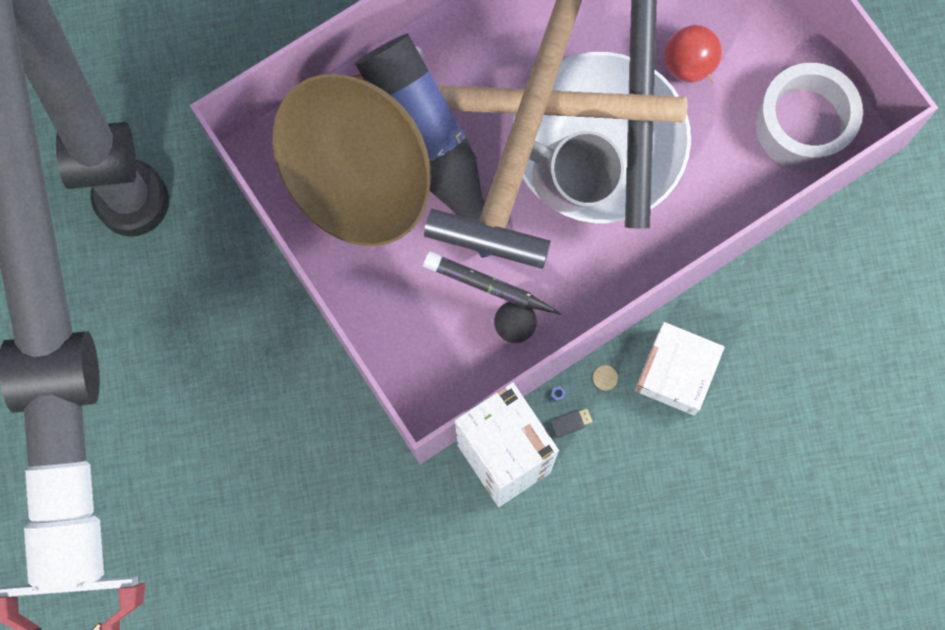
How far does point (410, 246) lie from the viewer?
1.64 m

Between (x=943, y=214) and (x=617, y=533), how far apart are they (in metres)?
0.47

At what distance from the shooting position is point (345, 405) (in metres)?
1.60

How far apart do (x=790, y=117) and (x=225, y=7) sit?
1.984ft

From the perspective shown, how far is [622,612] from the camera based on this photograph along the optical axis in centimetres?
156.1

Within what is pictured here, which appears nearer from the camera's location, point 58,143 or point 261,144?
point 58,143

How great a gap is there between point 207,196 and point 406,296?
0.763ft

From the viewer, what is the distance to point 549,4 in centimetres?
168.8

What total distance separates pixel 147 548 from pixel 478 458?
0.38m

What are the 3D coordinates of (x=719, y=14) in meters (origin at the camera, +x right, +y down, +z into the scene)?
(0.260, -0.317, 1.684)

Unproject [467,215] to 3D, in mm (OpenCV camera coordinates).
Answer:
(-5, -100, 1593)

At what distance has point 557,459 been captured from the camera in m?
1.59

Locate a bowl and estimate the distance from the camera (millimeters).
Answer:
[351,159], 1598 millimeters

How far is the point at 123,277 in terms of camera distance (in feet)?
5.36

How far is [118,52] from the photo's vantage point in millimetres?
1684

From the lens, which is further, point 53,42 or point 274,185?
point 274,185

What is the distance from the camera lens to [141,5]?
1.69 metres

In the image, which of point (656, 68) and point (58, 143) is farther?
point (656, 68)
